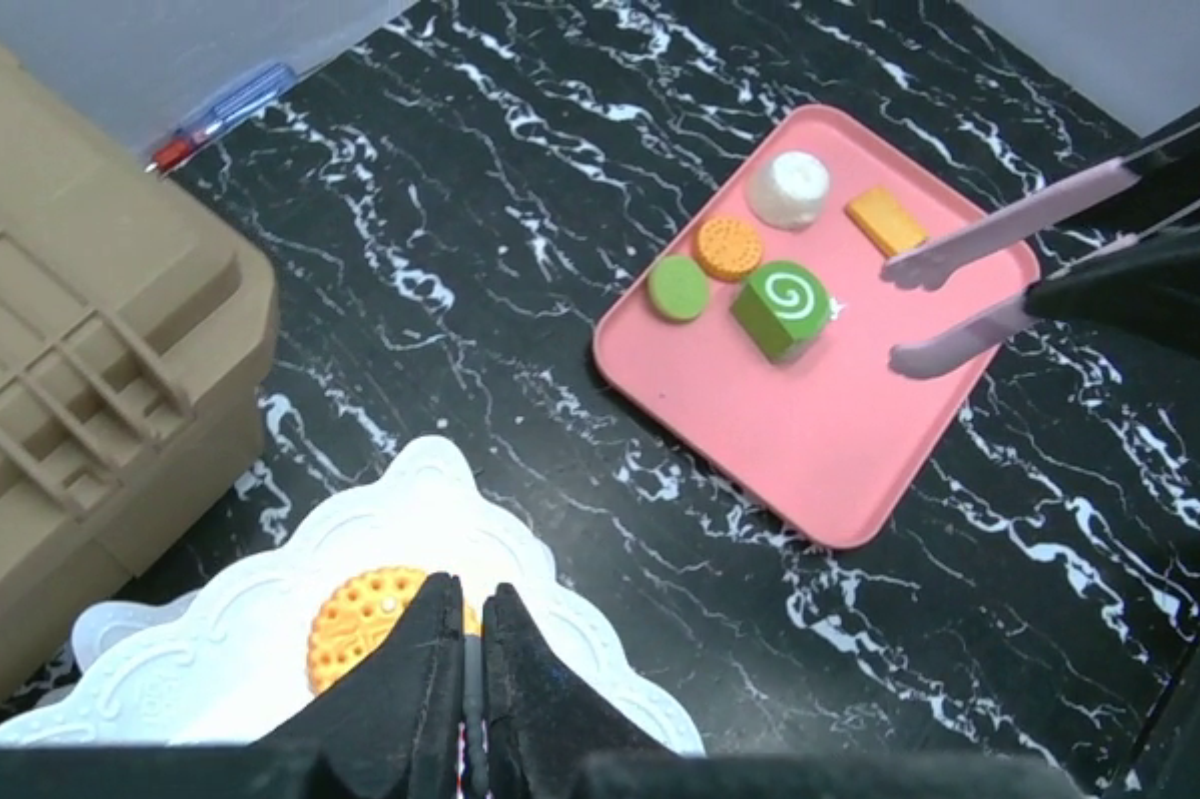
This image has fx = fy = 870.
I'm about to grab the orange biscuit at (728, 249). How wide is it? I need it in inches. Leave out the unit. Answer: 1.8
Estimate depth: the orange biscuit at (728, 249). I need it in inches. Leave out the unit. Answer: 23.5
